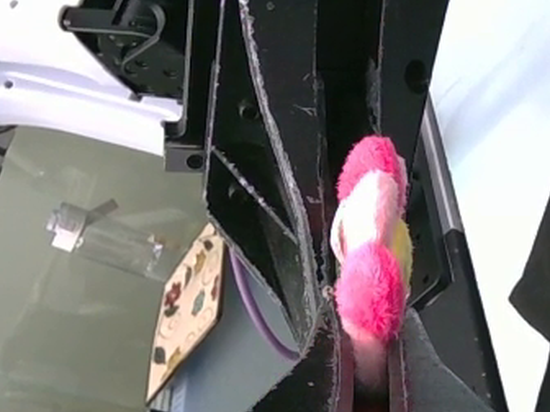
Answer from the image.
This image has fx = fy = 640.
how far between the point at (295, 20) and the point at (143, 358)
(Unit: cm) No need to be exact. Roughly 160 centimetres
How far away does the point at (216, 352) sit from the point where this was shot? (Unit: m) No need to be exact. Roughly 0.73 metres
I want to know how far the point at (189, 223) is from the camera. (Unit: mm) Roughly 1070 millimetres
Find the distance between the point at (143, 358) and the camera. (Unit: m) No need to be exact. Roughly 1.67 metres
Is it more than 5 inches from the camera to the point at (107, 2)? Yes
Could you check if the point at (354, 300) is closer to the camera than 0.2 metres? Yes
